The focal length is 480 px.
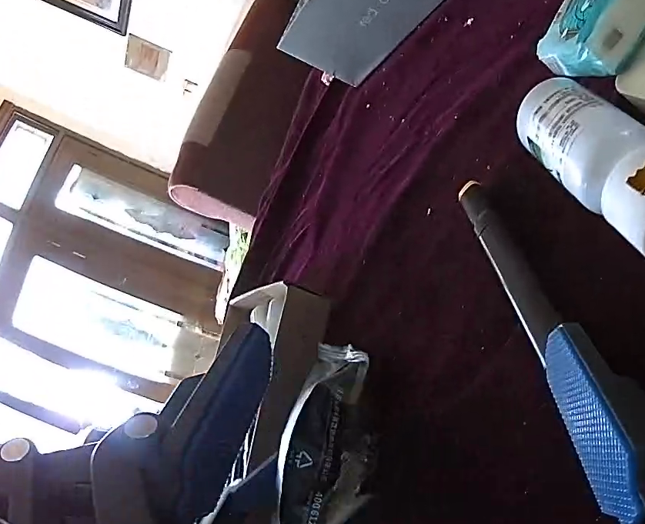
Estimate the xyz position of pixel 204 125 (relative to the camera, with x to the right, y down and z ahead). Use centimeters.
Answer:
(-40.8, -44.4, 152.0)

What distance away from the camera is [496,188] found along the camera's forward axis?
0.699 ft

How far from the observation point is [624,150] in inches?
4.47

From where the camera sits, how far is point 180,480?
0.237ft

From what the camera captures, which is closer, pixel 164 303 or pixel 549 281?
pixel 549 281

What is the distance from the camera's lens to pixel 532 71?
0.690 ft

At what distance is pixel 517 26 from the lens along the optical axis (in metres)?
0.233

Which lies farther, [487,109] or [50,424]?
[50,424]

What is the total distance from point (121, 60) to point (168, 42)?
1.315ft

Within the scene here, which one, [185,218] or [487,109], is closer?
[487,109]

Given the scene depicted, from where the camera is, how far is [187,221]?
11.455 feet

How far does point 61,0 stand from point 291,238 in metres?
2.477

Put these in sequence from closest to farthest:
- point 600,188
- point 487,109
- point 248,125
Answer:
point 600,188, point 487,109, point 248,125

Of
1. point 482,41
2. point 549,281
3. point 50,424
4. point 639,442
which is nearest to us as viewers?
point 639,442

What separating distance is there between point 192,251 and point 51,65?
1678mm

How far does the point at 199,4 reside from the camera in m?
1.952

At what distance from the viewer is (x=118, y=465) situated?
72mm

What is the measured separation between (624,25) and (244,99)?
5.202ft

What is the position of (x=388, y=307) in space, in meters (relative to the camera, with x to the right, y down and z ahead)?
(0.038, 0.027, 0.275)

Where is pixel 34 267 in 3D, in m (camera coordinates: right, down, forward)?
(-1.990, 0.091, 2.823)

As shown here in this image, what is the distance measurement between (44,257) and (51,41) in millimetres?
1402

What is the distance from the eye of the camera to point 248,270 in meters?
0.599

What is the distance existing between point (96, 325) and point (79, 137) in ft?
4.589
